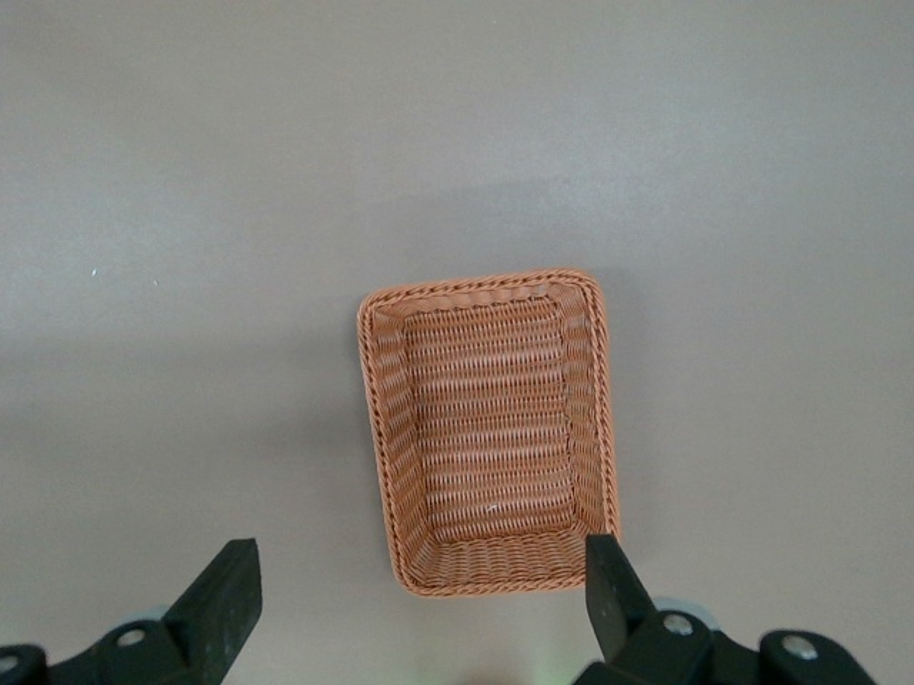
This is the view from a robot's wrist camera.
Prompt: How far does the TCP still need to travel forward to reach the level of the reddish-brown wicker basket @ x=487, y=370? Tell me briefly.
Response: About 44.4 centimeters along the axis.

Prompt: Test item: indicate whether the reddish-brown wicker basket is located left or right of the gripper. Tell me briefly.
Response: Looks like right.

